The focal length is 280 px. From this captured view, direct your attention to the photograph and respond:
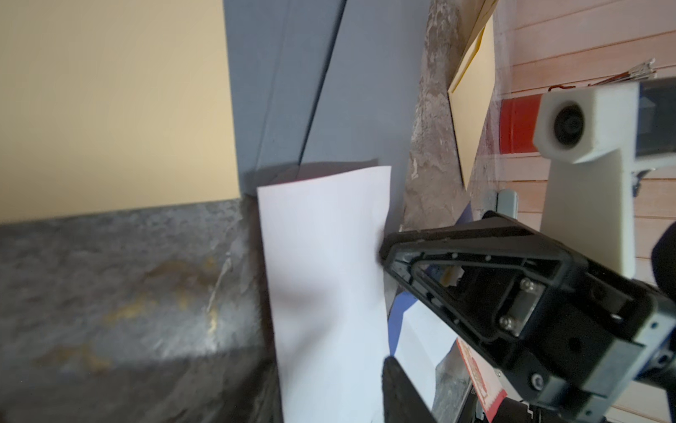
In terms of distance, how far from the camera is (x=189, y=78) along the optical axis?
0.219ft

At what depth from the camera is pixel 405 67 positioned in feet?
0.542

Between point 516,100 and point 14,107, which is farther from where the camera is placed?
point 516,100

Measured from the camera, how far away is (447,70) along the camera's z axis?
23.4cm

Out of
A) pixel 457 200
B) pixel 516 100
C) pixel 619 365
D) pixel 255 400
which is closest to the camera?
pixel 255 400

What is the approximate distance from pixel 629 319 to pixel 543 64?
66.4 cm

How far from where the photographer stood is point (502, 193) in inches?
19.99

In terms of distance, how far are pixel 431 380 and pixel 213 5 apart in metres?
0.275

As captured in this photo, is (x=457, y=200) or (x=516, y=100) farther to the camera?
(x=516, y=100)

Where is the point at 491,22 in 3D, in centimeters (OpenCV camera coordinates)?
(19.4, -22.5, 36.4)

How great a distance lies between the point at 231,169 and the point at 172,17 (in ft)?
0.114

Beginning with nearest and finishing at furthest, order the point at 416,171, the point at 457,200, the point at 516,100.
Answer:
1. the point at 416,171
2. the point at 457,200
3. the point at 516,100

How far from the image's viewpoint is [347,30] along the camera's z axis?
11.6 centimetres

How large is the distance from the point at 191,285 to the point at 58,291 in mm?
26

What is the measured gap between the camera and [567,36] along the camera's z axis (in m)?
0.578

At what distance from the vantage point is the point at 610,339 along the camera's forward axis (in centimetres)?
11.6

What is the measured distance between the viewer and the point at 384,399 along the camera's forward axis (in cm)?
9.2

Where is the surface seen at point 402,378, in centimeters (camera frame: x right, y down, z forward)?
(1.9, 4.6, 8.3)

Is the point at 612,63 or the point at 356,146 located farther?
the point at 612,63

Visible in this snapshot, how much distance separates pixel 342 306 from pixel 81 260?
0.093m

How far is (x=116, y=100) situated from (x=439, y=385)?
310 millimetres

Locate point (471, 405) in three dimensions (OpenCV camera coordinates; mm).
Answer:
(178, 243, 384)

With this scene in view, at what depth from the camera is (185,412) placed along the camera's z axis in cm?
7.2
